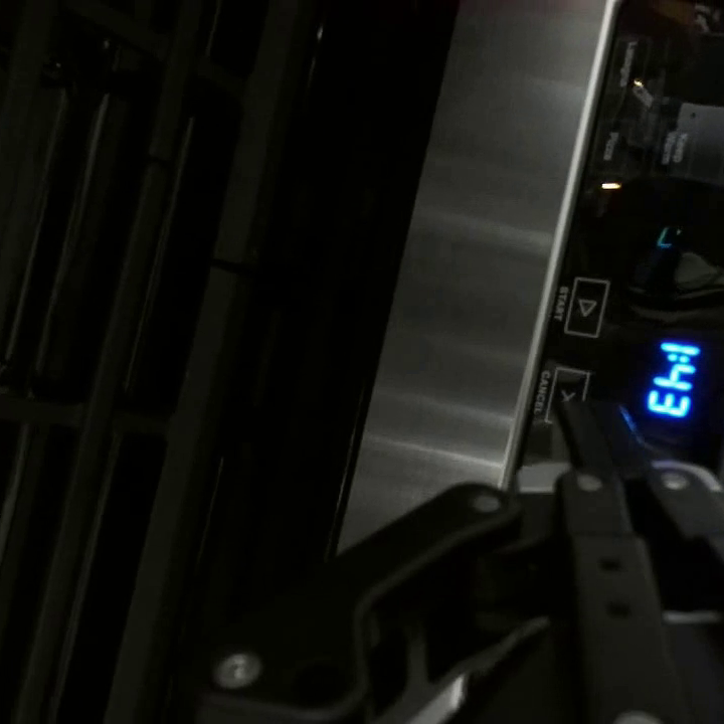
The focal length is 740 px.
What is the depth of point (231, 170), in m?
0.316
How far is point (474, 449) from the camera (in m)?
0.260
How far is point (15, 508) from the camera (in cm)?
30.7
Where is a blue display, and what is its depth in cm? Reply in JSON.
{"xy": [668, 403], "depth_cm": 23.0}
